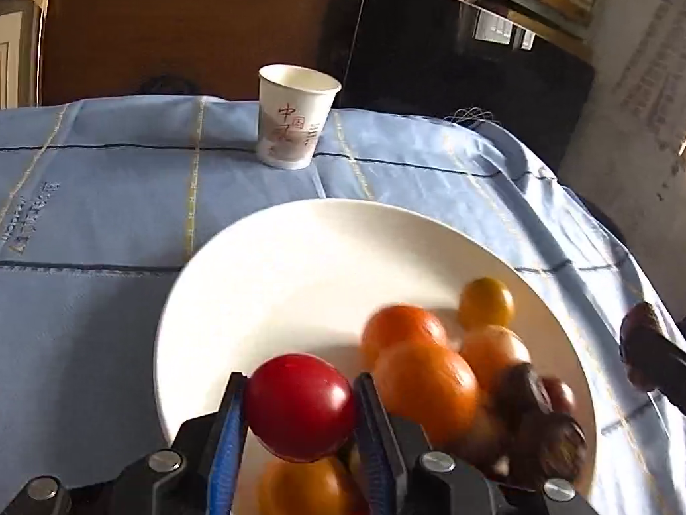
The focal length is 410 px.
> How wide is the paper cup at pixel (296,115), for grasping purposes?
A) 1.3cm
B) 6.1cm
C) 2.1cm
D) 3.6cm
B
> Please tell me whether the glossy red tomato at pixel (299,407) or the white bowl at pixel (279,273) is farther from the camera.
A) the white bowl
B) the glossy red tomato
A
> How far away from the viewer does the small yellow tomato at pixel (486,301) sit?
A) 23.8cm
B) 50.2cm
A
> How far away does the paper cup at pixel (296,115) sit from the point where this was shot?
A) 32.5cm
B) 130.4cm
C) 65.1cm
A
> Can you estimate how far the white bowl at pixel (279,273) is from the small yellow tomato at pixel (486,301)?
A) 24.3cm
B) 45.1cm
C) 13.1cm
C
